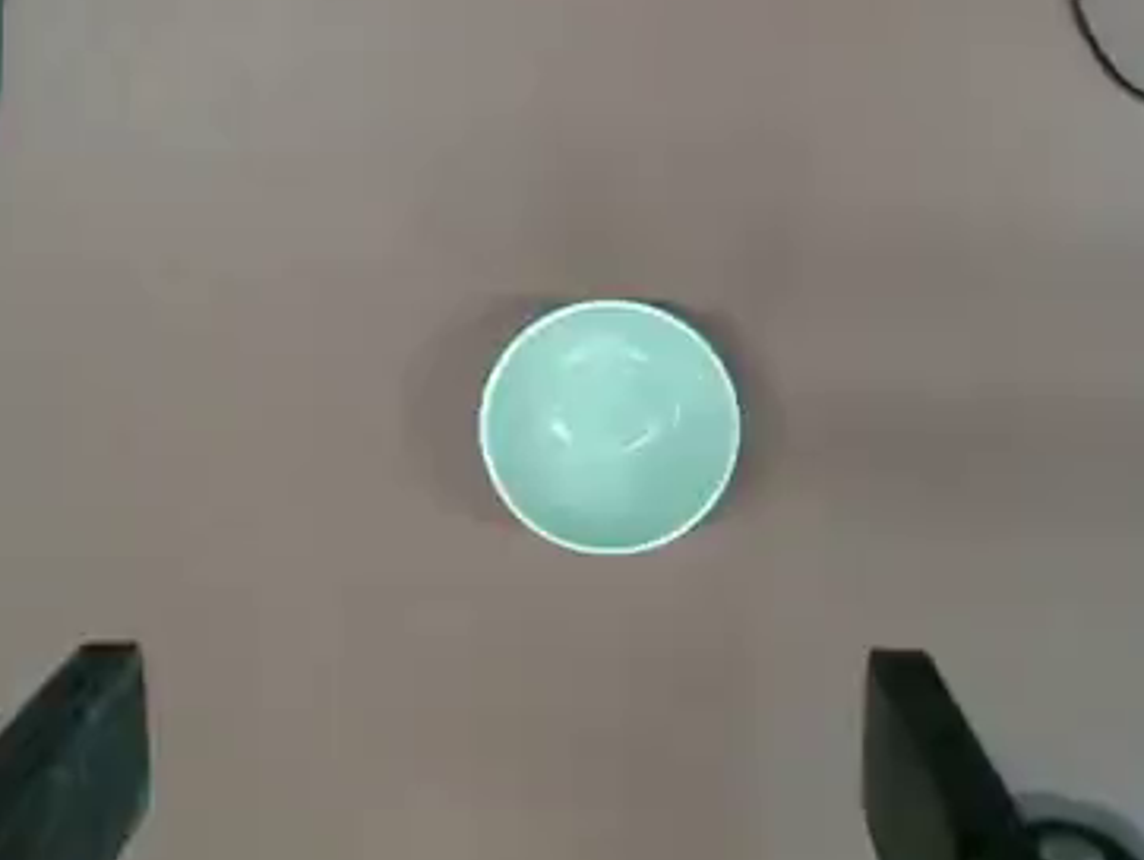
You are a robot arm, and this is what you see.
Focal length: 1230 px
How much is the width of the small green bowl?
Around 12.8 cm

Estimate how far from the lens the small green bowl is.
Around 61.7 cm

